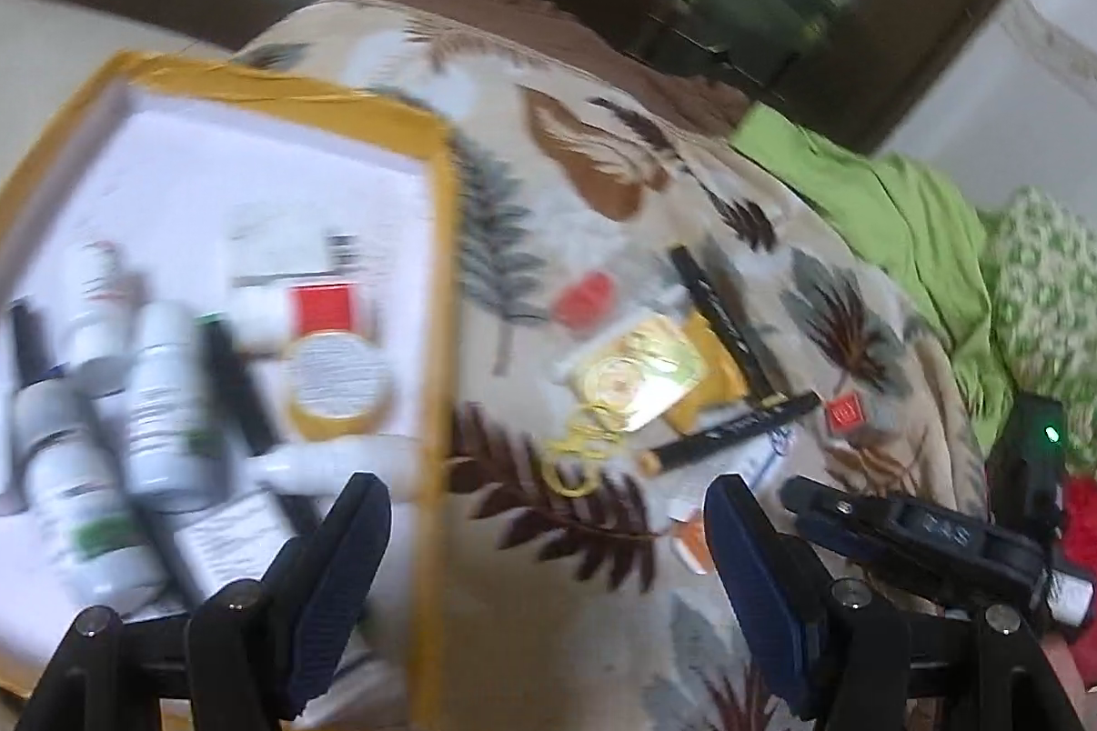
Distance (the yellow-rimmed white tray at (150, 158), the gold packet at (635, 375)):
30.0 centimeters
width of the gold packet at (635, 375) in scene:
6.4 centimeters
viewer distance to the yellow-rimmed white tray at (150, 158):
24.9 centimeters
